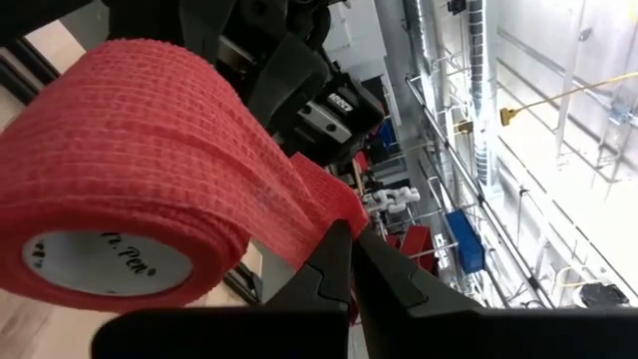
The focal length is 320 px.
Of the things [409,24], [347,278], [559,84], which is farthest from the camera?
[409,24]

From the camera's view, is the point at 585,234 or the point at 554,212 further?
the point at 554,212

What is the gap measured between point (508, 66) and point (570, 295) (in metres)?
2.683

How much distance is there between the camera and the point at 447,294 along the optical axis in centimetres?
6.1

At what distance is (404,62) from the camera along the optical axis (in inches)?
195.78

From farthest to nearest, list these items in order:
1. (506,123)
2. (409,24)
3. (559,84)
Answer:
(409,24)
(559,84)
(506,123)

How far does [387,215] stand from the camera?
3.585 metres

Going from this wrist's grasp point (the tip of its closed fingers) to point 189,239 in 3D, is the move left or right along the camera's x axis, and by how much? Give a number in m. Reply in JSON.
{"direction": "left", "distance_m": 0.042}

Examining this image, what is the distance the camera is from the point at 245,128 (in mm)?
96

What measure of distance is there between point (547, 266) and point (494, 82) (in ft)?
7.868

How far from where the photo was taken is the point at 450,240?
3096mm

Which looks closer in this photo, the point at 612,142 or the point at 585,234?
the point at 612,142

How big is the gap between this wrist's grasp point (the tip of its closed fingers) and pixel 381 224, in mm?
3481

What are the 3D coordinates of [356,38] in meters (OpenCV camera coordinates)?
(0.504, -2.026, 4.527)

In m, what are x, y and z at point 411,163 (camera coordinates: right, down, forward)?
(1.388, -0.288, 4.930)

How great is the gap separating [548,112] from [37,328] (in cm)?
406.8

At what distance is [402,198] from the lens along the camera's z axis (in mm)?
3463

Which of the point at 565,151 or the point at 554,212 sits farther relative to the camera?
the point at 554,212

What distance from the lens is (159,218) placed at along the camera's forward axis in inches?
2.86

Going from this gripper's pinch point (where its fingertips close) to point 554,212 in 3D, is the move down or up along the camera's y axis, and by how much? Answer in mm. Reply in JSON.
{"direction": "down", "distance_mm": 341}

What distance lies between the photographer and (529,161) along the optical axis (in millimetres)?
3836

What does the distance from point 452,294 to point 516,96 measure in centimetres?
446.8

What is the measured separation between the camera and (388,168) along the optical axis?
4894mm

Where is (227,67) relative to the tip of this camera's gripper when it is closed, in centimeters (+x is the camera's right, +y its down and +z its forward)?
(-5.3, -7.1, 3.9)

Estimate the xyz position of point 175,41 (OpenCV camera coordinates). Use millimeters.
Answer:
(-57, -56, 126)

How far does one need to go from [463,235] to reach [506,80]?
2.119 m

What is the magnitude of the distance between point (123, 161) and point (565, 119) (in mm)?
3939
